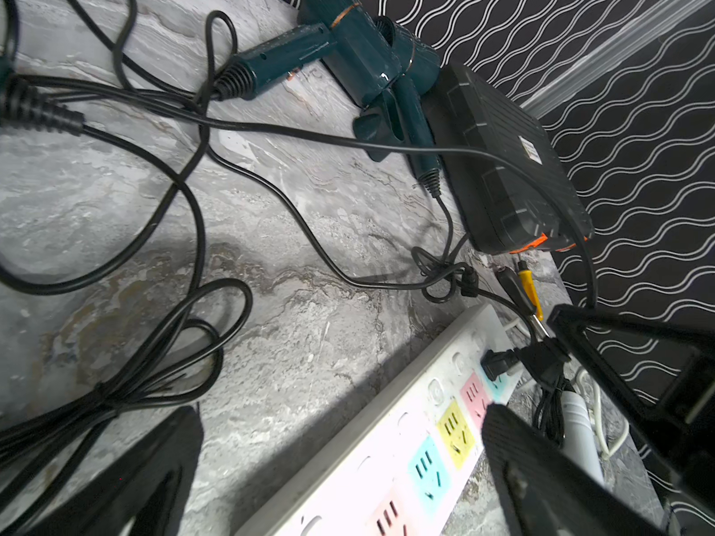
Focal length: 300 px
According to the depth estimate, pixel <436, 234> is 37.7 cm from the camera.
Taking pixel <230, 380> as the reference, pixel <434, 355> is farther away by 8.1 cm.
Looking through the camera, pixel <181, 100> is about 19.0 cm away.
